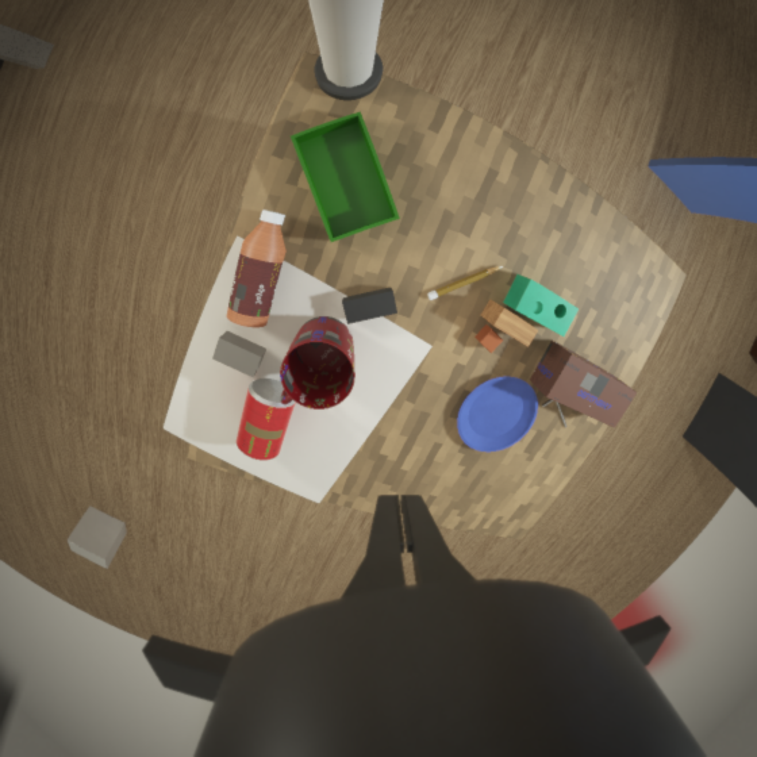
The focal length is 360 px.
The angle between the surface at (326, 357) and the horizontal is 0°.
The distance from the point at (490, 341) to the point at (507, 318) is 5.3 cm.
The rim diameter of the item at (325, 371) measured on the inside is 8.7 cm.
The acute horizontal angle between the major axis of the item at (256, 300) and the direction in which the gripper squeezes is 72°.
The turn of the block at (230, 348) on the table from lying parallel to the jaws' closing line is 27°.
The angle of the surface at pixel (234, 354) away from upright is 89°.
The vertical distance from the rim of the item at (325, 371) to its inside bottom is 11.0 cm.
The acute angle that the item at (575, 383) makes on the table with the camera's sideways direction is 23°.
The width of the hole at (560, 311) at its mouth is 2.2 cm.
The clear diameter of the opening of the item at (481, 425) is 13.9 cm.
